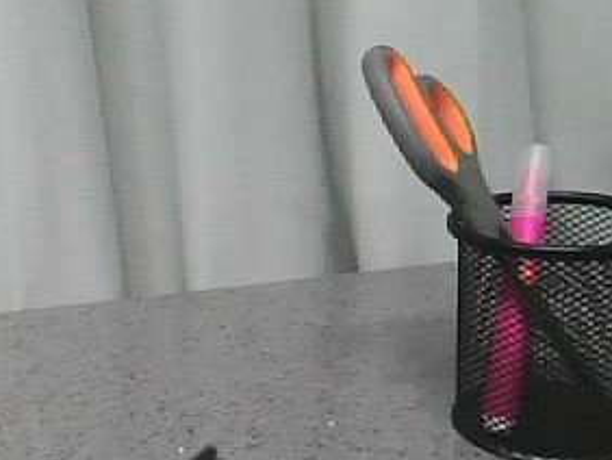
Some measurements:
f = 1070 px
Question: Which of pixel (320, 445) and pixel (354, 59) is at the greater distance from the camera?
Answer: Pixel (354, 59).

Question: Distance of pixel (330, 94) from the lens? I need it in centimetres.
Answer: 68.9 cm.

Question: Is pixel (44, 37) more remote from the camera than pixel (357, 205)?
Answer: Nope.

